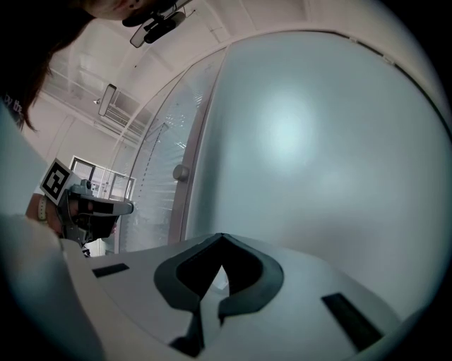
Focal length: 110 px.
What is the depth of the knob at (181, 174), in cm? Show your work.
Actual span ≈ 3.4 cm
Endpoints: (181, 164), (181, 182)
Span in pixels = 182 − 164 = 18 px
Depth = focal length × actual span ÷ span in pixels = 110 × 3.4 ÷ 18 = 20.8 cm
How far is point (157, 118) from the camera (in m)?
0.489
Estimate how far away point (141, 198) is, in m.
0.327
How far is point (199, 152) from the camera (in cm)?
21.4
